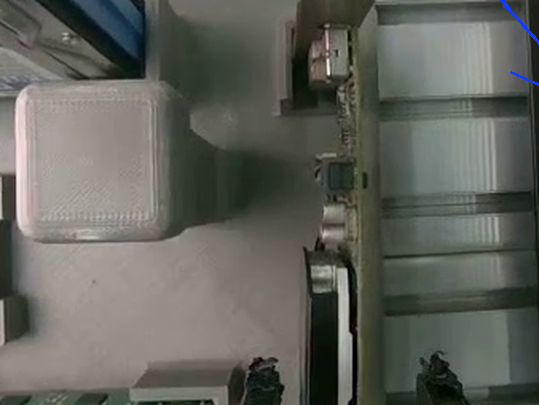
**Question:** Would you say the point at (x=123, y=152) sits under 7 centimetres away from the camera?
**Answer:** No.

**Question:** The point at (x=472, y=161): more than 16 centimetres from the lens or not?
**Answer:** Yes.

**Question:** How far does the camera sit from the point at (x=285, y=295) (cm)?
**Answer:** Roughly 25.0 centimetres.

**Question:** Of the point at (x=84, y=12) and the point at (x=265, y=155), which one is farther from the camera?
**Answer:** The point at (x=265, y=155).

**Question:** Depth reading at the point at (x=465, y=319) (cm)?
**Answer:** Roughly 25.2 centimetres.

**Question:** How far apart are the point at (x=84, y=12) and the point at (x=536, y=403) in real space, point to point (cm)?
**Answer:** Roughly 22.1 centimetres.

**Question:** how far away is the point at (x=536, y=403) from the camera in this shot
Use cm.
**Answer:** Roughly 24.9 centimetres.

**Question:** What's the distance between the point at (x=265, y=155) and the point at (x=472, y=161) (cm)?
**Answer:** Roughly 8.5 centimetres.

